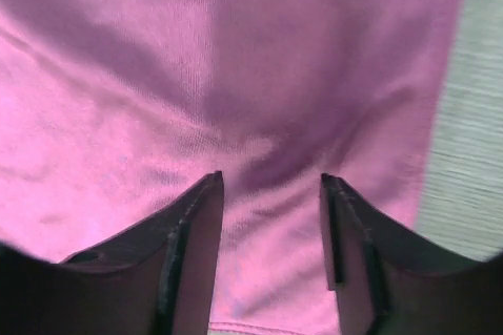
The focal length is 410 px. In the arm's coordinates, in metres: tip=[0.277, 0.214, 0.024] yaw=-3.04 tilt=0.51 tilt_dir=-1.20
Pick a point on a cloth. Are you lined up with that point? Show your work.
Cloth: pixel (146, 38)
Going straight down, the gripper lands at: (278, 170)
Gap right in the image ≈ -0.047 m
Gap up in the image ≈ 0.050 m
Image right, in the arm's axes = (cos(yaw), sin(yaw)) = (cos(-3.04), sin(-3.04)) = (-0.995, -0.101)
Image up, in the arm's axes = (-sin(yaw), cos(yaw)) = (0.101, -0.995)
Move = gap right × image right + gap up × image up = -0.047 × (-0.995, -0.101) + 0.050 × (0.101, -0.995) = (0.052, -0.045) m
New position = tip + move = (0.277, 0.214) + (0.052, -0.045) = (0.329, 0.169) m
Distance to move = √(0.052² + (-0.045)²) = 0.069 m
Lined up (within 0.02 m)? 0.069 ≥ 0.02, so no
